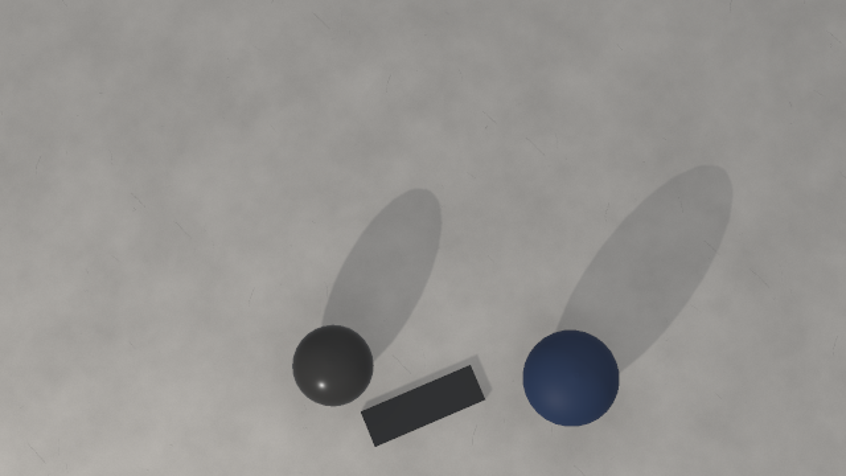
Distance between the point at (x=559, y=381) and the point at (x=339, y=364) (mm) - 149 mm
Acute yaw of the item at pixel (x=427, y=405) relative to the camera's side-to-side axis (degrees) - 23°
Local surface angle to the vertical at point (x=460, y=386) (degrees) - 90°
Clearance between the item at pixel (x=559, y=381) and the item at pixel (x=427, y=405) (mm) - 33 mm
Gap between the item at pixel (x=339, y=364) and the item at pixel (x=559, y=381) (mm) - 104 mm
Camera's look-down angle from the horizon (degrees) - 80°
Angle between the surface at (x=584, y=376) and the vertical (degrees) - 80°
